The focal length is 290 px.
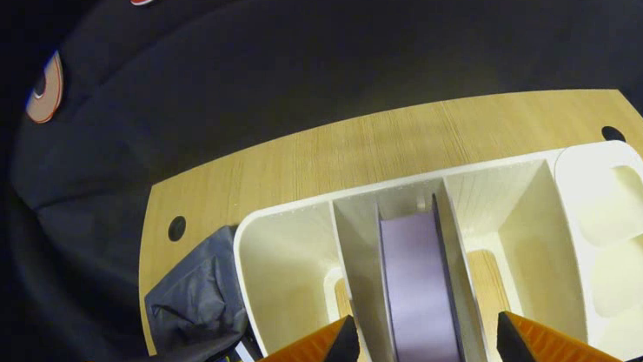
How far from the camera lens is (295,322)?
250mm

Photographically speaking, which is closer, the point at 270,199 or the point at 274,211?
the point at 274,211

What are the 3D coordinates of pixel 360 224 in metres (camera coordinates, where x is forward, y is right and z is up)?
(0.222, 0.031, -0.039)

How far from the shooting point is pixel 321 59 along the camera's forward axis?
339 millimetres

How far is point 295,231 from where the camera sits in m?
0.242

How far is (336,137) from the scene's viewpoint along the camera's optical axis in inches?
18.40

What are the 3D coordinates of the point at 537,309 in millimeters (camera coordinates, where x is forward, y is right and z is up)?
(192, 211, -151)

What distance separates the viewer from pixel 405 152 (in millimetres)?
407

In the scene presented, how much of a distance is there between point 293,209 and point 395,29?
0.268 m

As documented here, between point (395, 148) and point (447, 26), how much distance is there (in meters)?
0.222

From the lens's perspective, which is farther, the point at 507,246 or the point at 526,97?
the point at 526,97

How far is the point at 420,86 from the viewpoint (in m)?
0.395

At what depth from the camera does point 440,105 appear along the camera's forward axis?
43.0 centimetres

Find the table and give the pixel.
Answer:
(397, 143)

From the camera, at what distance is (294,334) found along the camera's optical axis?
0.236m

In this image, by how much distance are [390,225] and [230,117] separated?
0.384 m

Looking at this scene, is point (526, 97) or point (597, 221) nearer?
point (597, 221)

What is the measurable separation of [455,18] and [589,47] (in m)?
0.267
